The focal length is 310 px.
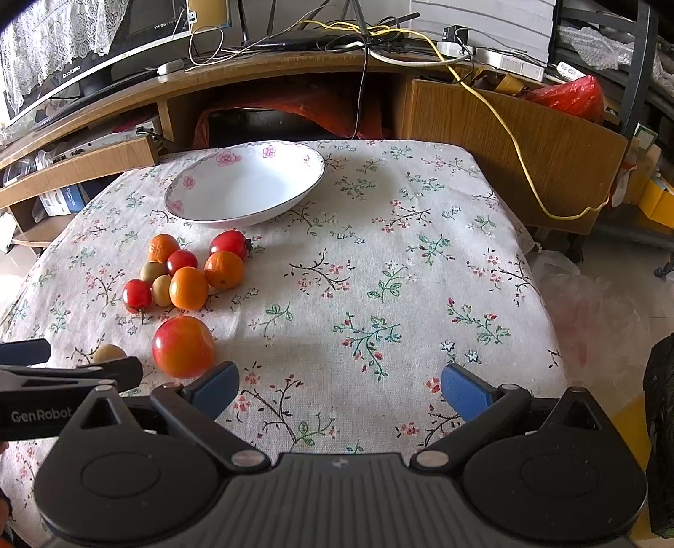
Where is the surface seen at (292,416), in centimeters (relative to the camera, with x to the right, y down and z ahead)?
(-2.9, 7.6, 18.2)

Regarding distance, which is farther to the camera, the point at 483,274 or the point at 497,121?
the point at 497,121

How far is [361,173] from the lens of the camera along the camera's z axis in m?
0.372

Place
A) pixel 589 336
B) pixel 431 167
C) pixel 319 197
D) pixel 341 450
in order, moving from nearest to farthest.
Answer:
pixel 341 450
pixel 319 197
pixel 431 167
pixel 589 336

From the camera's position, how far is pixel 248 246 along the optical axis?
26.9 centimetres

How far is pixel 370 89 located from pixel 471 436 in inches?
28.55

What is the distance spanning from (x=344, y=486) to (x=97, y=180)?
90.7 centimetres

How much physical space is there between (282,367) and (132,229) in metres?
0.272

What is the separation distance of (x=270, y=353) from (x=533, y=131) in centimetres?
49.3

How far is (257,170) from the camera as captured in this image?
0.373 m

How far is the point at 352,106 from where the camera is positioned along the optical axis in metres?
0.562

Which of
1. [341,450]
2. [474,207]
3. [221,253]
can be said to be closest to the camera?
[341,450]

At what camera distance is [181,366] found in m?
0.179

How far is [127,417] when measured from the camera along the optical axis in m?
0.060

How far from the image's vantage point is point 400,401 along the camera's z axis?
184mm

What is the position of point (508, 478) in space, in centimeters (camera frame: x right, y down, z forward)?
(3.2, 3.5, 4.6)

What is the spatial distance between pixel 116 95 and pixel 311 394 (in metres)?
0.680

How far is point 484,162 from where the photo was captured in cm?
43.9

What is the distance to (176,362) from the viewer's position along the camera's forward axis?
0.178 m

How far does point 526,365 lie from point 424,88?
1.281 ft

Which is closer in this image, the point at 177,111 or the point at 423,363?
the point at 423,363

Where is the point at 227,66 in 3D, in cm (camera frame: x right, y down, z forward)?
(-17.2, -34.4, 36.3)

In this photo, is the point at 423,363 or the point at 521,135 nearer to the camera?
the point at 423,363
